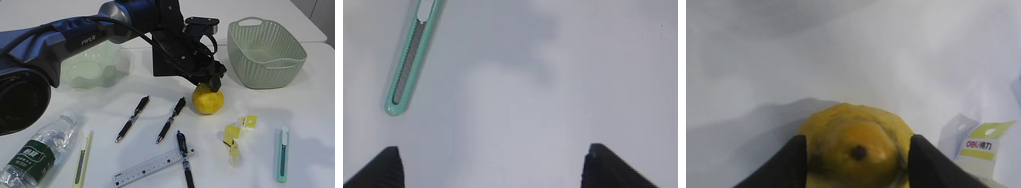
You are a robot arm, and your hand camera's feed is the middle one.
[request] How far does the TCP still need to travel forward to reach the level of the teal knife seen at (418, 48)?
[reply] 17.0 cm
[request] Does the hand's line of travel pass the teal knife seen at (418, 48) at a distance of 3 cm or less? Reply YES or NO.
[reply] NO
